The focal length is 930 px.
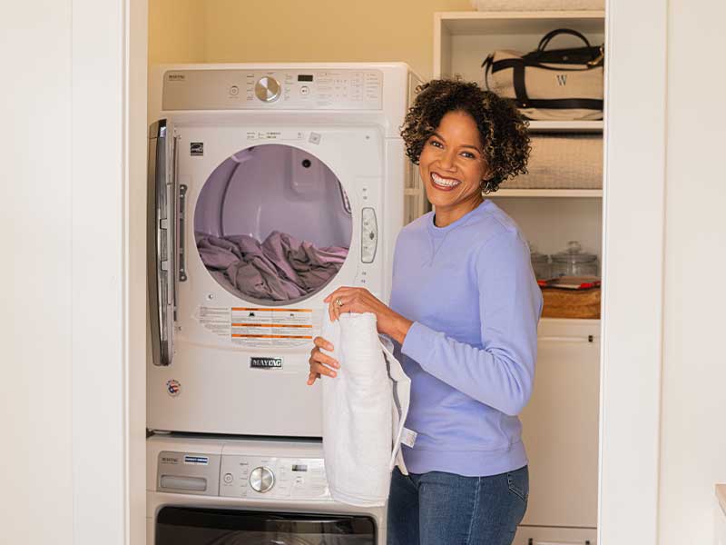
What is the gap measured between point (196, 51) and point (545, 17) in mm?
1278

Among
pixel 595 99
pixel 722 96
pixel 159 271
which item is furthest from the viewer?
pixel 595 99

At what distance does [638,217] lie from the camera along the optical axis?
1.51 metres

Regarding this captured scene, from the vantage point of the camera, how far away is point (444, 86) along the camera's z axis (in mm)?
1862

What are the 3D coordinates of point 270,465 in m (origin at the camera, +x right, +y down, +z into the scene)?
(-0.23, 0.49, 2.36)

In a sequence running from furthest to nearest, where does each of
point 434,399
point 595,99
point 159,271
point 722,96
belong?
point 595,99, point 159,271, point 434,399, point 722,96

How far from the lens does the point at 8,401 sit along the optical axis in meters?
1.80

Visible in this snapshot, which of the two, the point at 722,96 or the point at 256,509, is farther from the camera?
the point at 256,509

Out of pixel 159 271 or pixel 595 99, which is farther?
pixel 595 99

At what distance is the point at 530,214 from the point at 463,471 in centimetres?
184

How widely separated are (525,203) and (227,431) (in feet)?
4.98

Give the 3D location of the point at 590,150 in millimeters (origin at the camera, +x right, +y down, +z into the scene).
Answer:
(737, -396, 3012)

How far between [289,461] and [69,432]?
2.36ft

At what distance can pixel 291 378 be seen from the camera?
2.41 meters

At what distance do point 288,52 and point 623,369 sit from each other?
2.32 meters

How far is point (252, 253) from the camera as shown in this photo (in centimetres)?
253

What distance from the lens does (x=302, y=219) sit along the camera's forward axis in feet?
8.32

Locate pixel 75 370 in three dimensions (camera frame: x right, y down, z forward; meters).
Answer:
(-0.54, 0.18, 1.75)

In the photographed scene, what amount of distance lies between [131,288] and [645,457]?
0.97 meters

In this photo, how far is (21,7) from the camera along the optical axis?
1748 mm

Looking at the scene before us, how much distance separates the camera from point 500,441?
174 cm

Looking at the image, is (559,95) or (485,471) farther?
(559,95)

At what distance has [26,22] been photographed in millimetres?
1745
